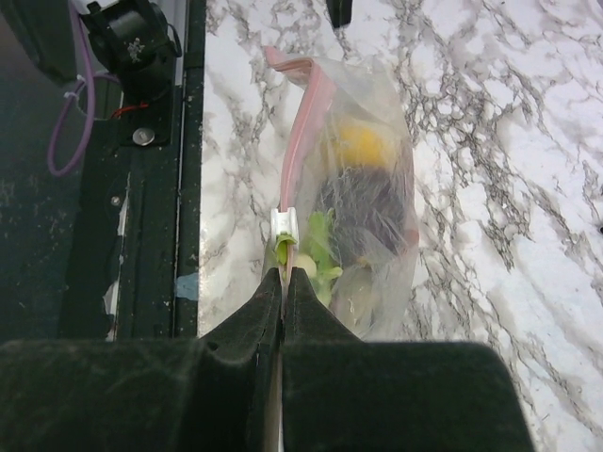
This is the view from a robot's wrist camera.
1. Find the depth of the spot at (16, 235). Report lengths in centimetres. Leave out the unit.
45.1
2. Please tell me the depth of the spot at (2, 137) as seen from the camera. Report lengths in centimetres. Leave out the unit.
50.9
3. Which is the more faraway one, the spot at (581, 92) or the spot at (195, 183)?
spot at (581, 92)
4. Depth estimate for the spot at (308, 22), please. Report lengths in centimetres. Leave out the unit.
62.3
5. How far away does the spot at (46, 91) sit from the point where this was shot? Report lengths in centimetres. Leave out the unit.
54.3
